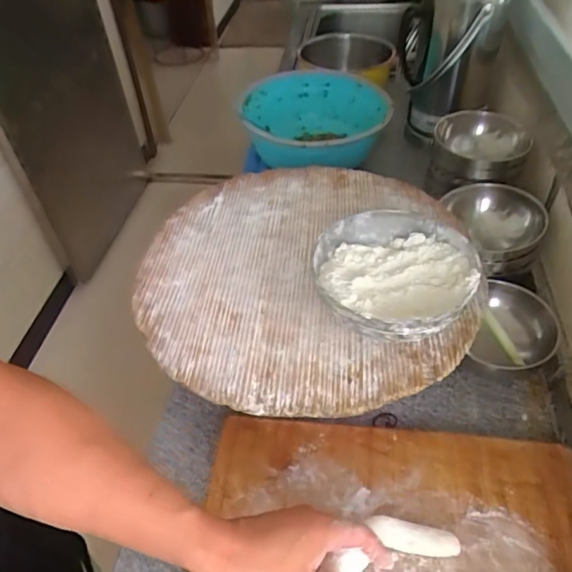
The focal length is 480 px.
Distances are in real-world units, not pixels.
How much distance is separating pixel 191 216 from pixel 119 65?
1.999 meters

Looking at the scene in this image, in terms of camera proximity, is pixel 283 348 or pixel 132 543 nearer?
pixel 132 543

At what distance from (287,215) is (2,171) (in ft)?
3.848

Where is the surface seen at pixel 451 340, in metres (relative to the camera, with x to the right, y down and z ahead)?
(0.179, 0.059, 0.524)

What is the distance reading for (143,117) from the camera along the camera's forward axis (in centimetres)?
249.0

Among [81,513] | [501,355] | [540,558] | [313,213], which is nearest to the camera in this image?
[81,513]

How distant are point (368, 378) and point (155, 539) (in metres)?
0.244

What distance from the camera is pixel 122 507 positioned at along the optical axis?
37.0 cm

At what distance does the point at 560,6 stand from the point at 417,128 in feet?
0.983

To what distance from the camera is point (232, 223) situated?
0.693 metres

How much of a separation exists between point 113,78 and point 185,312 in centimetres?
180.1

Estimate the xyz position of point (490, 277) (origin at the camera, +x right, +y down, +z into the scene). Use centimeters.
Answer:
(27.9, -1.2, 66.0)

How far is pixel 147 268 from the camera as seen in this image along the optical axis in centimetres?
63.1

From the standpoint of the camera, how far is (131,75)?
2.434 meters

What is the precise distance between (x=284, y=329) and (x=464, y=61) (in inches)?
22.25

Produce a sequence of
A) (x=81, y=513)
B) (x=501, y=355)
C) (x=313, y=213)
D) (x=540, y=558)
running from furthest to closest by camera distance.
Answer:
(x=313, y=213), (x=501, y=355), (x=540, y=558), (x=81, y=513)

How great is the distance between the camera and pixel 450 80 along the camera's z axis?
78.1 centimetres

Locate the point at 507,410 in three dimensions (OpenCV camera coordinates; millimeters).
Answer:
(271, 153, 593)

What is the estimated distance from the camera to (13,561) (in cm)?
55.3

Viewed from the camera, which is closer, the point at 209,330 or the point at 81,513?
the point at 81,513

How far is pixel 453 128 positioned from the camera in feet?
2.478

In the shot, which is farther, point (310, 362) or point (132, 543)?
point (310, 362)

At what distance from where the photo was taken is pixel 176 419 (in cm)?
61.4
